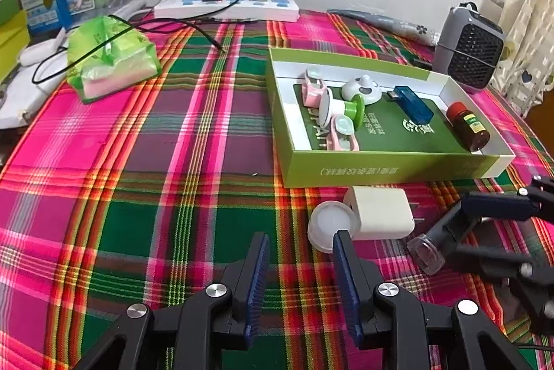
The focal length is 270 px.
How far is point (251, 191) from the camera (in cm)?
17.2
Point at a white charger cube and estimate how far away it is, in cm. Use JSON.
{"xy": [380, 214], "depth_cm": 15.3}
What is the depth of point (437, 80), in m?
0.301
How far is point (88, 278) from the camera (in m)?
0.110
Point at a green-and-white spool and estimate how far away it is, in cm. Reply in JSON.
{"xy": [343, 109], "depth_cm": 20.8}
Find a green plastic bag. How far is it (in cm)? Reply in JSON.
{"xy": [113, 57], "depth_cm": 19.0}
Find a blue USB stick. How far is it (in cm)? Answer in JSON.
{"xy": [414, 103], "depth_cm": 26.0}
